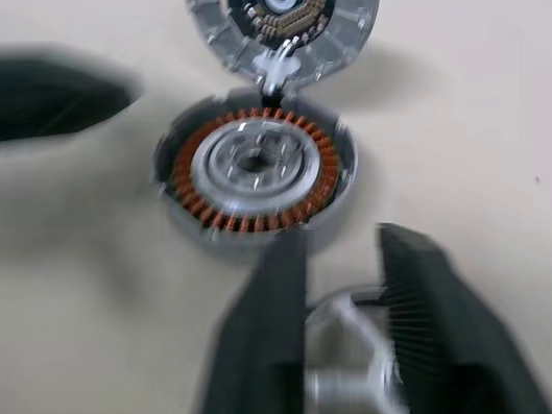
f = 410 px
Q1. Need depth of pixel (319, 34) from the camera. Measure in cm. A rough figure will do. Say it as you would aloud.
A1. twenty-one centimetres

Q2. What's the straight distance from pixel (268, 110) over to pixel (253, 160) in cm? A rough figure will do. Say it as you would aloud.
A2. three centimetres

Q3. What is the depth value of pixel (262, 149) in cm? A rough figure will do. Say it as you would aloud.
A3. nineteen centimetres

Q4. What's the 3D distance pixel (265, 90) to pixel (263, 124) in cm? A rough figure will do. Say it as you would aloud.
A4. two centimetres

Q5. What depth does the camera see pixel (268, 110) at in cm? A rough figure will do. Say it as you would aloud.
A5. twenty-one centimetres

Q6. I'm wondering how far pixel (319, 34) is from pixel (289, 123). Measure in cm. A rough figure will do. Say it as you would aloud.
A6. five centimetres

